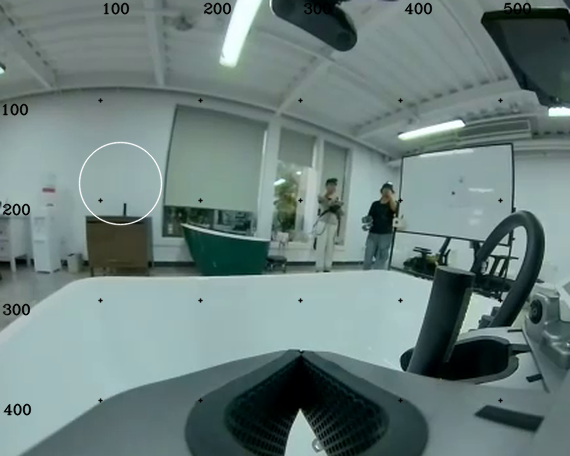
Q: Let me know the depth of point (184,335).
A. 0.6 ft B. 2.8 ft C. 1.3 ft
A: C
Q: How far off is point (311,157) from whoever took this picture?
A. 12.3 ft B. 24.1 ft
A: A
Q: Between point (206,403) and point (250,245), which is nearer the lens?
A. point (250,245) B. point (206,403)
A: B
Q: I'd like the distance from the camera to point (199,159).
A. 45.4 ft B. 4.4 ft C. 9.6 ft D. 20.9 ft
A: C
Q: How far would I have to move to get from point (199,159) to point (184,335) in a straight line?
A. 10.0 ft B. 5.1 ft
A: A
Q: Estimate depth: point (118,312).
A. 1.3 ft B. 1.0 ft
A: A
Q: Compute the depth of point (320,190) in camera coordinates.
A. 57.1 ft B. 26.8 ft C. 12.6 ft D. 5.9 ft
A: C
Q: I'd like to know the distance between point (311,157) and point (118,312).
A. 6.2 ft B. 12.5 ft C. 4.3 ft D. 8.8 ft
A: B
